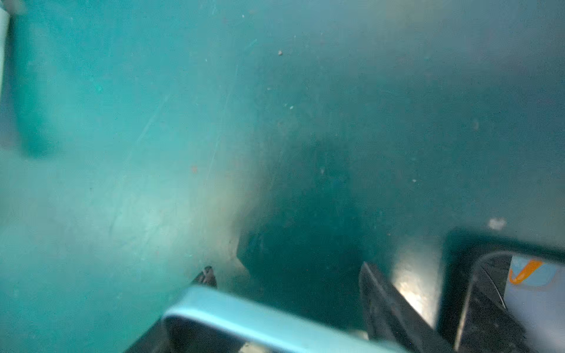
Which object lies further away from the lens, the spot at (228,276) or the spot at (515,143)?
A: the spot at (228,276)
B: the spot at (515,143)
A: the spot at (228,276)
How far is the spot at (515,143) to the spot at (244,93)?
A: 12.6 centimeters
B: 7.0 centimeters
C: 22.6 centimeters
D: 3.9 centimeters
A: 12.6 centimeters
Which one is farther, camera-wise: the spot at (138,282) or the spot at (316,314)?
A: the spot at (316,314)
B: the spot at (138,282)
B: the spot at (138,282)
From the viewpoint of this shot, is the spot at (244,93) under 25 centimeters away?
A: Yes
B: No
A: Yes
